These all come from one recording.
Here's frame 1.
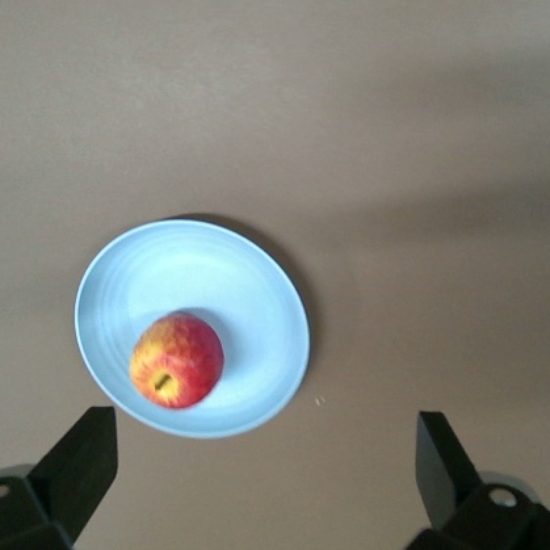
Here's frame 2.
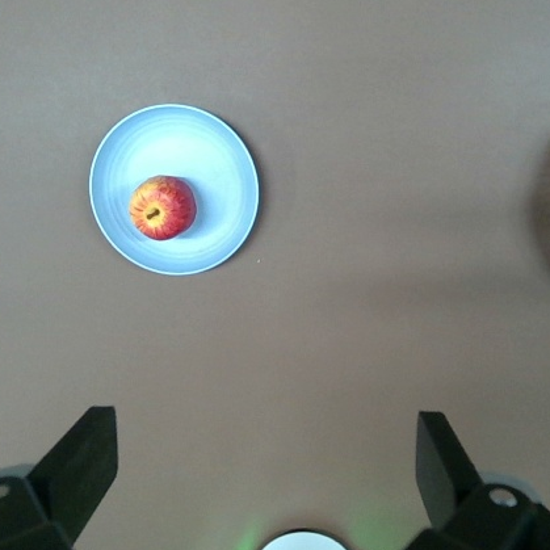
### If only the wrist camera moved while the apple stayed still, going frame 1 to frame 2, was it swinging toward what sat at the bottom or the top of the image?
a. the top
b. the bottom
b

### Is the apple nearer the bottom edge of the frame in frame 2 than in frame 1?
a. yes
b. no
b

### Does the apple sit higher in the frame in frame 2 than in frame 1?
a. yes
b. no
a

